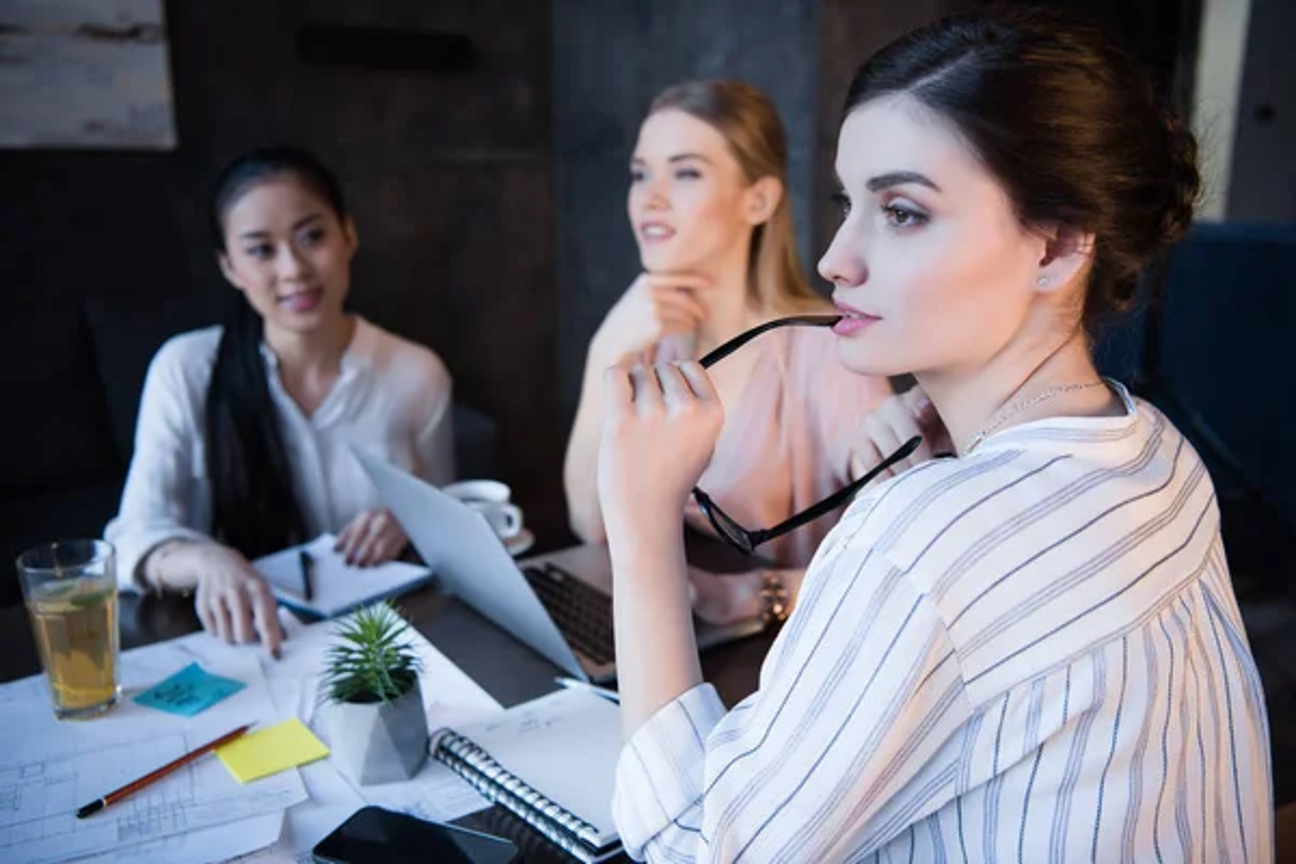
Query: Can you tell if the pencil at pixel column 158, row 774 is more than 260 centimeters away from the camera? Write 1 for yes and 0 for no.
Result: 0
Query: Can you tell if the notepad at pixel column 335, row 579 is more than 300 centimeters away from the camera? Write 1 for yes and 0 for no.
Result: 0
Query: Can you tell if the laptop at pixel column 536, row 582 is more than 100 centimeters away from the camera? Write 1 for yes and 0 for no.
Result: 1
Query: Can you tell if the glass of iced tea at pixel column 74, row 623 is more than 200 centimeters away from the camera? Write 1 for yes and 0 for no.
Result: 0
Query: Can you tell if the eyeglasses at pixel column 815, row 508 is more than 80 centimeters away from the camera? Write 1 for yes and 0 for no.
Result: 1
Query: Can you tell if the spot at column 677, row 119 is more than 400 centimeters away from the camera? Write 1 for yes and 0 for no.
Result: 0
